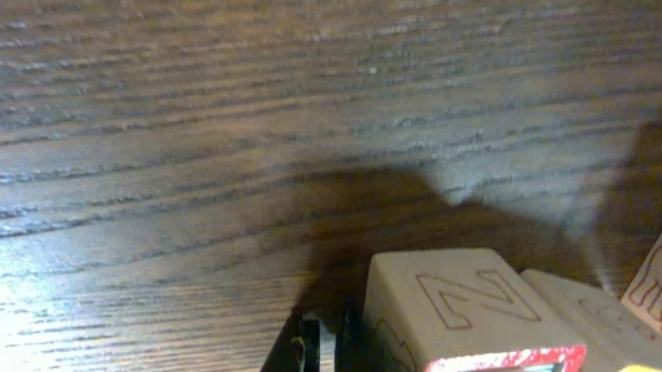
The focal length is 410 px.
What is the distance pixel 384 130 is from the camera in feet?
0.26

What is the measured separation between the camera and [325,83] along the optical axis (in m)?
0.07

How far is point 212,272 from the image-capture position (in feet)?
0.28

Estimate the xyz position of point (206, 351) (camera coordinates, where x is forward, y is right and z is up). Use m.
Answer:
(0.094, -0.029, -0.039)

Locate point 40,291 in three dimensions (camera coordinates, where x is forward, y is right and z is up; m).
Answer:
(0.079, -0.060, -0.022)

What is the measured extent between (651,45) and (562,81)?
1.9 centimetres

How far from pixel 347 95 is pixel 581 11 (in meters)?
0.05

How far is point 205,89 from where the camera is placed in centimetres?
7.0

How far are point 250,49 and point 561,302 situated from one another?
0.280 ft

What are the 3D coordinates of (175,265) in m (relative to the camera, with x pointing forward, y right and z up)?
(0.083, -0.032, -0.017)

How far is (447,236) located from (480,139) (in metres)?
0.02

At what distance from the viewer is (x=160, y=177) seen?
7.5 centimetres

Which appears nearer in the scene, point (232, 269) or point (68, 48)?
point (68, 48)

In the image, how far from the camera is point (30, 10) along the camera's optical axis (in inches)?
2.37

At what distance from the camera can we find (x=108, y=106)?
0.07m

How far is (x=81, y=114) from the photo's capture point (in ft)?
0.22

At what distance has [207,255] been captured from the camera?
83 millimetres

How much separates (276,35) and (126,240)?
0.05m
